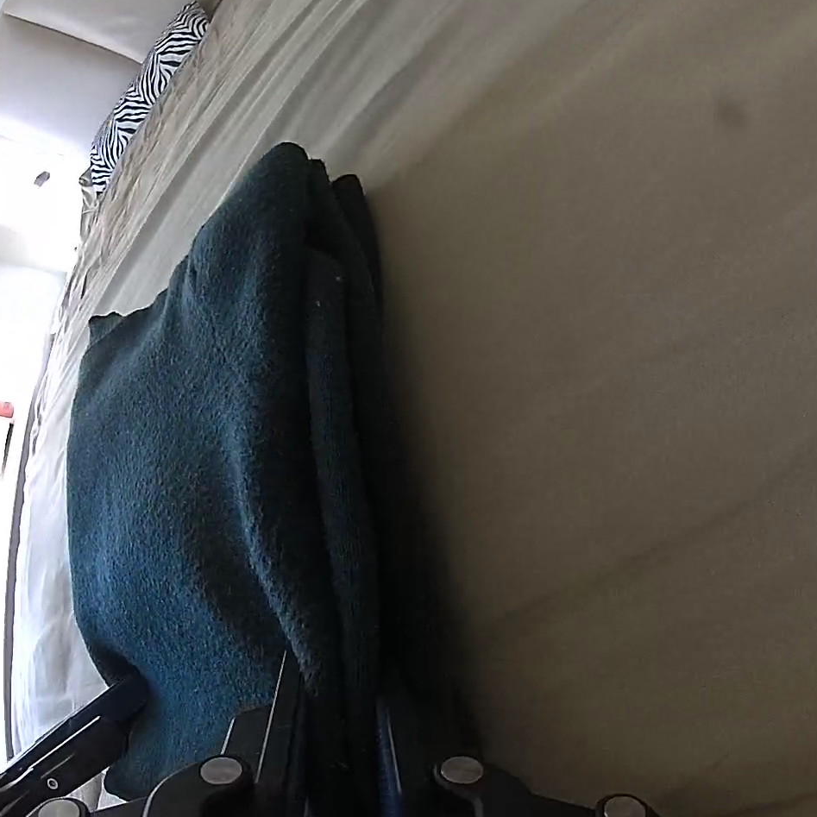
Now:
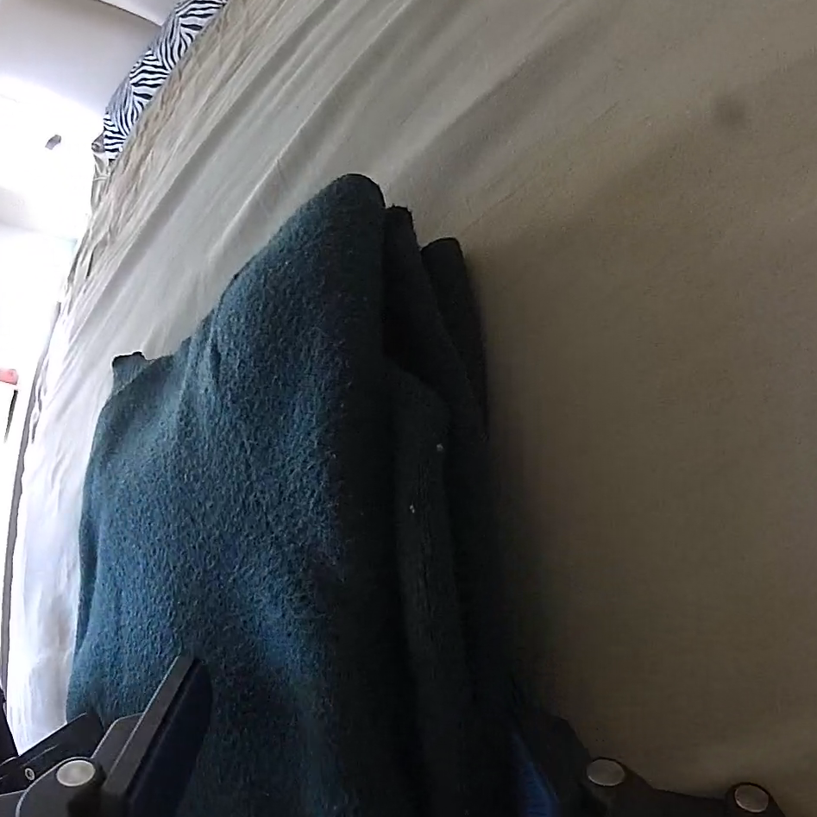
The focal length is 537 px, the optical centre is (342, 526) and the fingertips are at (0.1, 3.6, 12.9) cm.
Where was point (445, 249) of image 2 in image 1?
[349, 184]
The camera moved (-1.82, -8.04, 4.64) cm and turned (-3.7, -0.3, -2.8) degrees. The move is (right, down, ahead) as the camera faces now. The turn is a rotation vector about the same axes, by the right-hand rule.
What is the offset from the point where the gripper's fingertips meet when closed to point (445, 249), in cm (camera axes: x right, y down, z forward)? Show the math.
Same point in image 1: (349, 184)
Lens distortion: too large to triangulate
Depth by eye ≈ 15.0 cm
Right of the camera ≈ 3.2 cm
Down from the camera ≈ -8.7 cm
Offset = (right, down, depth) - fingertips = (3.2, -8.7, 15.0) - (0.1, 3.6, 12.9) = (3.1, -12.3, 2.1) cm
Between the fingers? no
